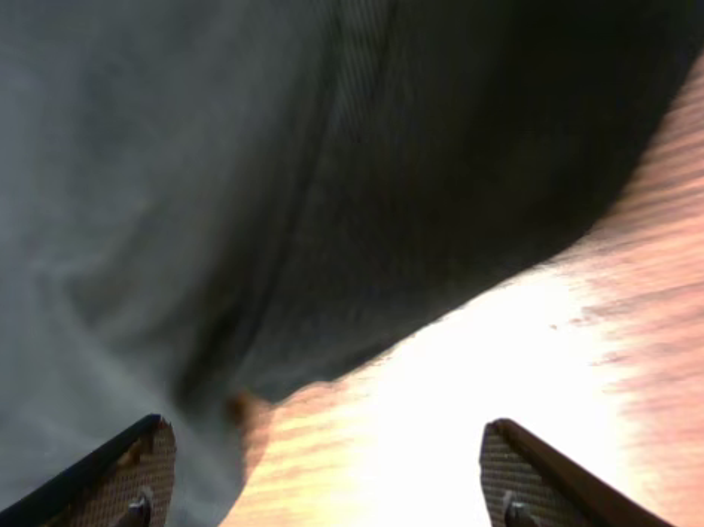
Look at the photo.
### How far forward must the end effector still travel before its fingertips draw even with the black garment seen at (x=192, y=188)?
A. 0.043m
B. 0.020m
A.

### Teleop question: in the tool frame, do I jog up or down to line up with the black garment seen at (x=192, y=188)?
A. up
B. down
A.

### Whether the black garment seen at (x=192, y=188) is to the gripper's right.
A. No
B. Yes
A.

